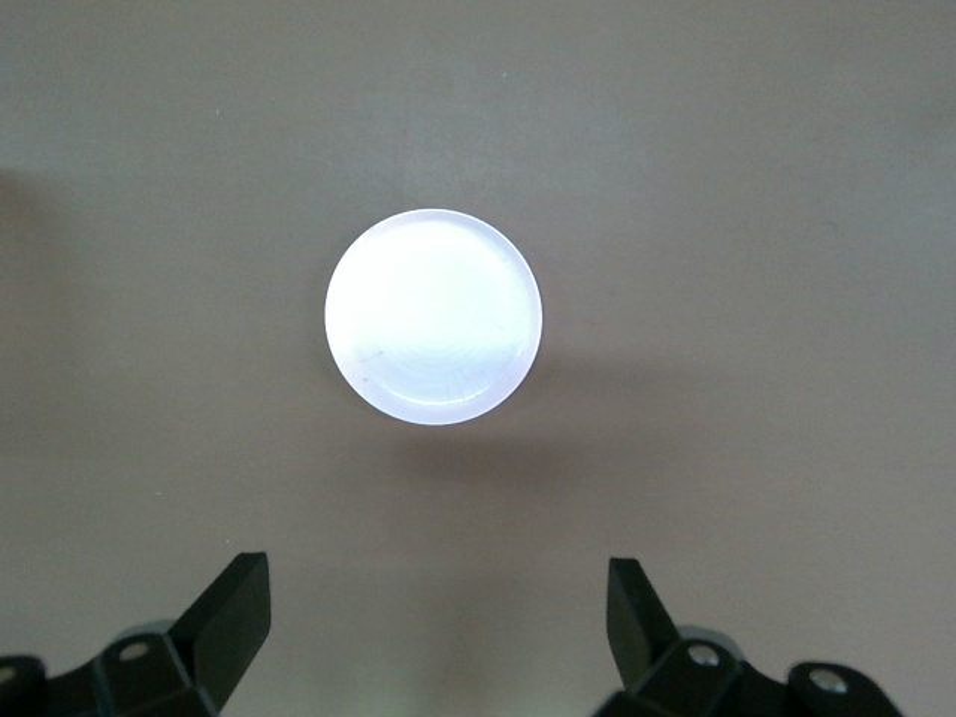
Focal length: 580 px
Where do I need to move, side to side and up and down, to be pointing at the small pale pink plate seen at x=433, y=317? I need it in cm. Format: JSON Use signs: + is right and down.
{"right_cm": -2.8, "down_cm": -5.8}

